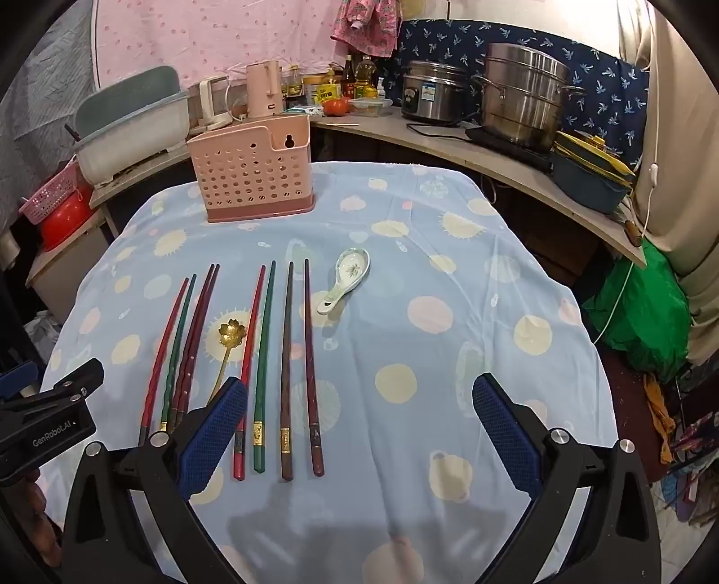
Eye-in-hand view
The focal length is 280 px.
**From pixel x=458, y=113, how far is pixel x=447, y=121? (Unit: centimeters)**
6.5 centimeters

**Nearer to camera: pixel x=255, y=130, or pixel x=503, y=204?**
Pixel x=255, y=130

**Tell me how far it is between pixel x=275, y=349 and pixel x=503, y=204. (Unit: centimeters)**
70.0 centimeters

**Now find how far pixel x=498, y=257 is from pixel x=255, y=130. (Unit: centimeters)**
36.8 centimeters

